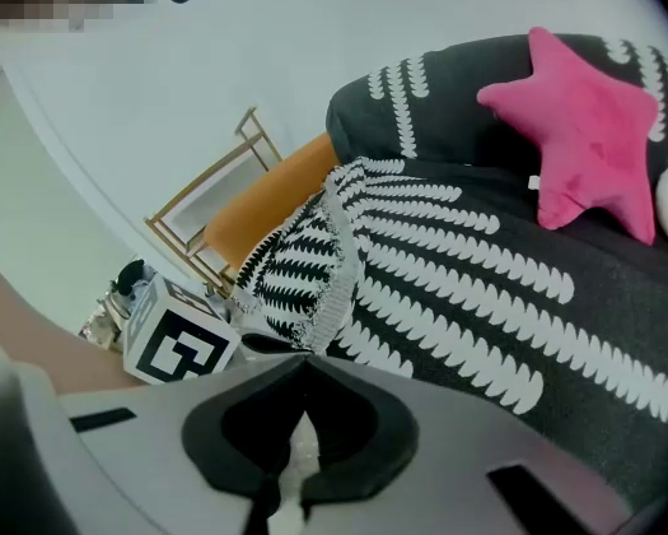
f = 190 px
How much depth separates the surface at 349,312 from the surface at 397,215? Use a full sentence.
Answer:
Compared with the surface at 349,312, the surface at 397,215 is farther from the lens by 9.4 centimetres.
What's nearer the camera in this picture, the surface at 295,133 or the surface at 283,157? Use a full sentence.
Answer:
Out of the surface at 295,133 and the surface at 283,157, closest to the camera is the surface at 295,133.
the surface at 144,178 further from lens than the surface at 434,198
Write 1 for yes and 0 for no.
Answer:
1
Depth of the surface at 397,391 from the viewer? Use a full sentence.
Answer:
In camera coordinates, the surface at 397,391 has a depth of 7.1 centimetres.
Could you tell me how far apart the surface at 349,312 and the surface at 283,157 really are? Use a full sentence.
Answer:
Going straight from the surface at 349,312 to the surface at 283,157 covers 110.1 centimetres.
